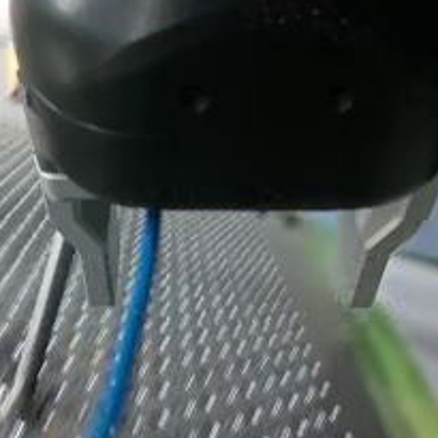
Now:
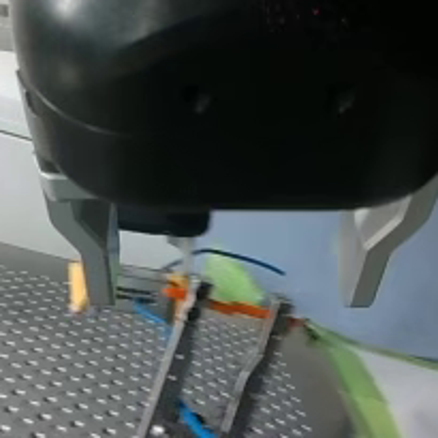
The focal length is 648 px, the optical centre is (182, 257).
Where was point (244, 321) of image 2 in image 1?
hidden
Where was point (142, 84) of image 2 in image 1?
on the gripper
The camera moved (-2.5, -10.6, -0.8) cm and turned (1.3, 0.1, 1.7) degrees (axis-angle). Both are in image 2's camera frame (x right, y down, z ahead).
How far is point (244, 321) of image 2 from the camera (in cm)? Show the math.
In image 1: hidden, so can't triangulate
Depth ≈ 63.3 cm
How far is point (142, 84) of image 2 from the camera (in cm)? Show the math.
In image 1: it moves with the camera, so can't triangulate
Depth ≈ 8.0 cm
